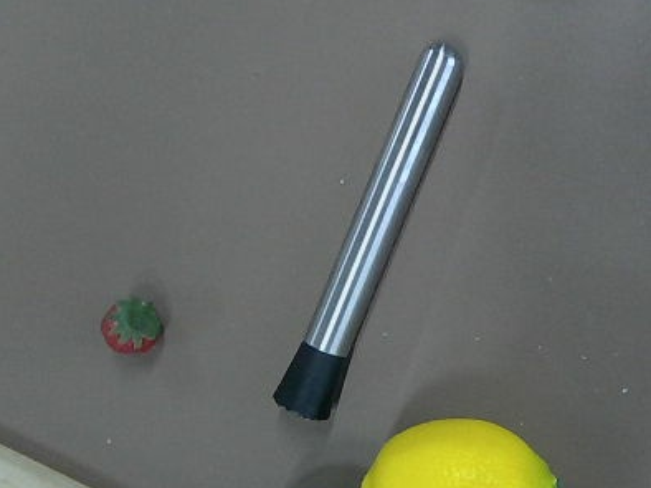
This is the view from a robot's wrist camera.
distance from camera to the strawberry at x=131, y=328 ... 42.8 cm
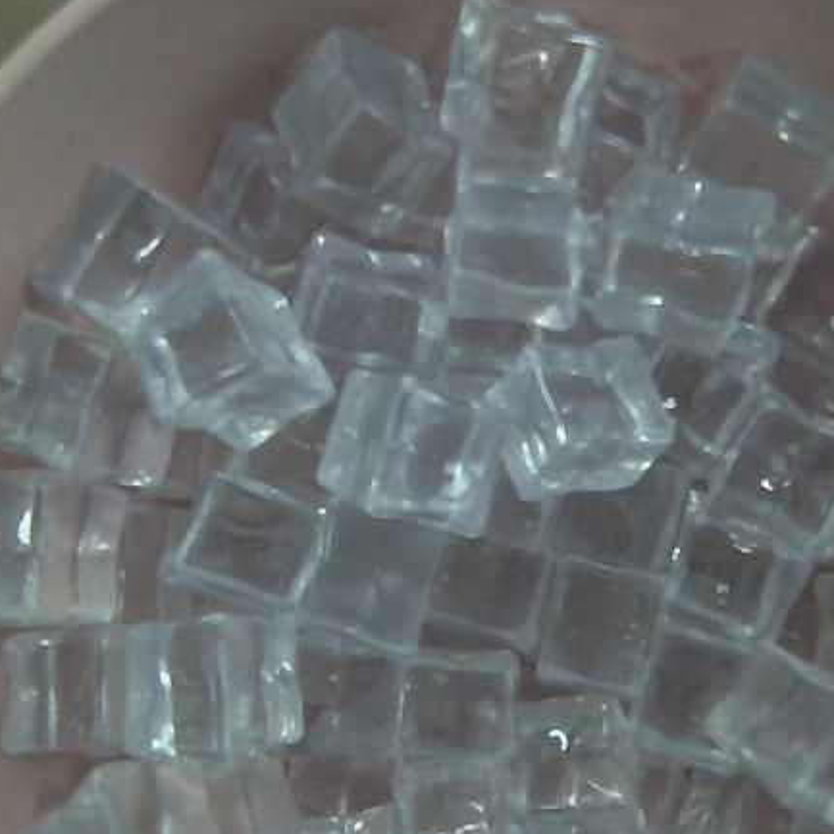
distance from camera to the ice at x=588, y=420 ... 15.0 cm
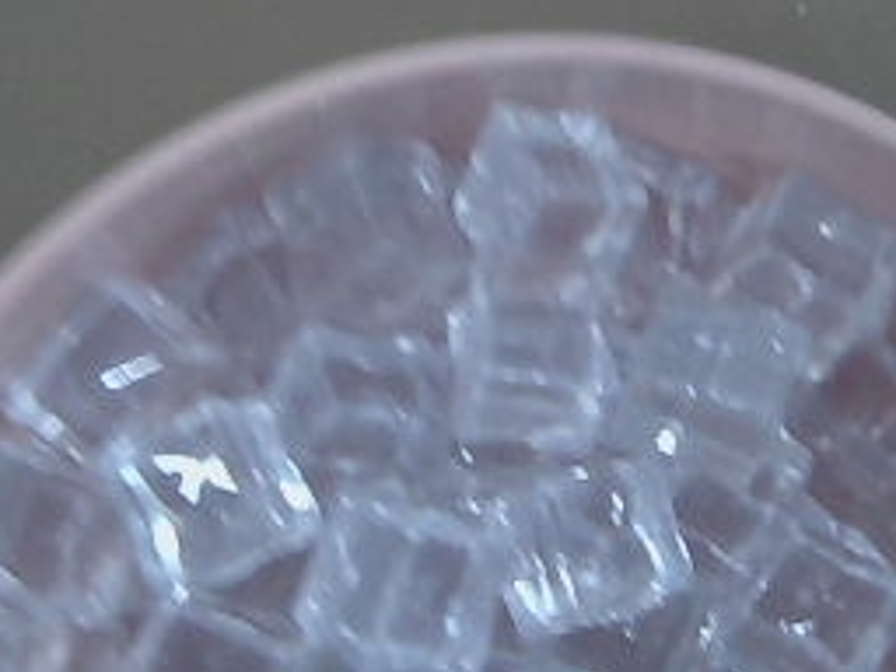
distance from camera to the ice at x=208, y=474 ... 22.7 cm
